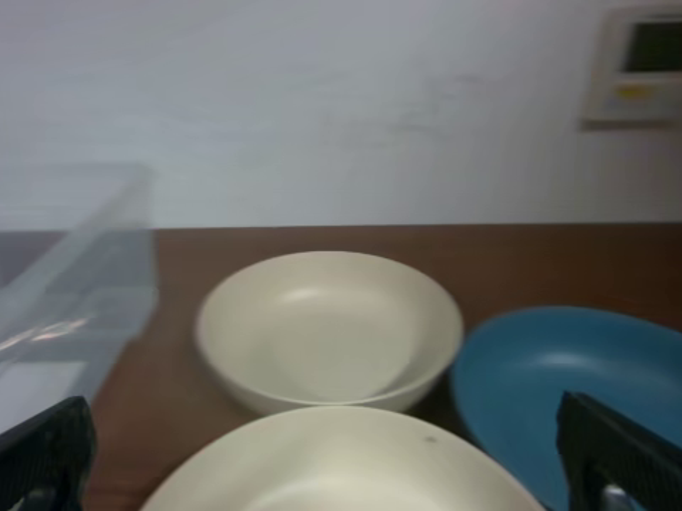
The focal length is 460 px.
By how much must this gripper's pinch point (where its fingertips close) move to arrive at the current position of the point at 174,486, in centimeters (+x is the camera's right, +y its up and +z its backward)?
(-8.1, -8.6, -14.0)

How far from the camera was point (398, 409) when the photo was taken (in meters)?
0.312

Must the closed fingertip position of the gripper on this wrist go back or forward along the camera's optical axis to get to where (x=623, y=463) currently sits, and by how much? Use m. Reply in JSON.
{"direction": "back", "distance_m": 0.022}

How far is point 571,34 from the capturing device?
1.759 feet

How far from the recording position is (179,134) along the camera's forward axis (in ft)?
1.866

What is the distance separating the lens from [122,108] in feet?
1.806

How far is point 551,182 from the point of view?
2.033 feet

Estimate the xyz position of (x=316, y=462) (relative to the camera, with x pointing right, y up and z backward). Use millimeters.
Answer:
(-15, -123, -274)

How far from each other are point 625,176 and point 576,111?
120mm

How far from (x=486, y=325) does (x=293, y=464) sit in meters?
0.171

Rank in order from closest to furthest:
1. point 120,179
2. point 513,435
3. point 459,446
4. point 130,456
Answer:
point 459,446 → point 130,456 → point 513,435 → point 120,179

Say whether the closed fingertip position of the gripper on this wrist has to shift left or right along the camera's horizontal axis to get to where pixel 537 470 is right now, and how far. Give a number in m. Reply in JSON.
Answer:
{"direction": "right", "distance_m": 0.128}

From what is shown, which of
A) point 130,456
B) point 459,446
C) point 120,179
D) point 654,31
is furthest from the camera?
point 654,31

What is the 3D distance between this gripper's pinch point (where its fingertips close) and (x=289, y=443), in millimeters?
194

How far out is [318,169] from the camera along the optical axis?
0.598 meters

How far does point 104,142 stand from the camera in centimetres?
56.8

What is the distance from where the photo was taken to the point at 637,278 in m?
0.514

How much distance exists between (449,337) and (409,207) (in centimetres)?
30.6

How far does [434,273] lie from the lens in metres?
0.519

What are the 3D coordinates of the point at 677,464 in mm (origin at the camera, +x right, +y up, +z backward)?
(47, -29, -67)

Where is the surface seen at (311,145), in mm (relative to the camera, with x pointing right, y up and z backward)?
(-38, 140, -584)

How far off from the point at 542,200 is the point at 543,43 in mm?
197

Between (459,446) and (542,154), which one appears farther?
(542,154)

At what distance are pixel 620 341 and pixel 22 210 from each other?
537 mm

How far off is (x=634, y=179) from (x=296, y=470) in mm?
586

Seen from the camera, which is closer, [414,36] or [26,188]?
[26,188]
